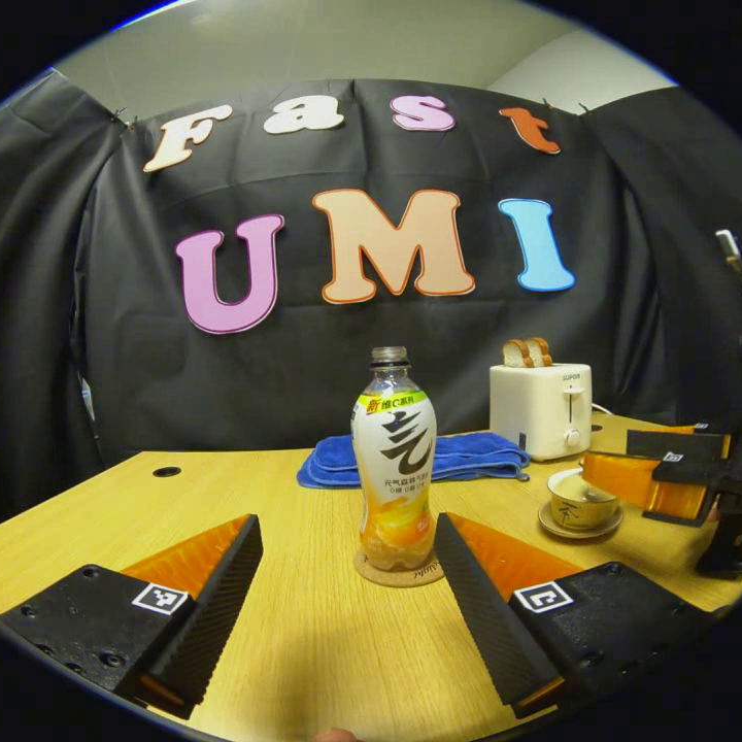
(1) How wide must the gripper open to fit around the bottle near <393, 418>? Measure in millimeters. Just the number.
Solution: 53
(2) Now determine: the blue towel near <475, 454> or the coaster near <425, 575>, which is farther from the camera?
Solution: blue towel
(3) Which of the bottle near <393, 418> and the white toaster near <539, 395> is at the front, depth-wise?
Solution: bottle
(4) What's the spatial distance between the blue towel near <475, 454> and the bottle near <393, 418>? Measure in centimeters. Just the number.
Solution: 30.7
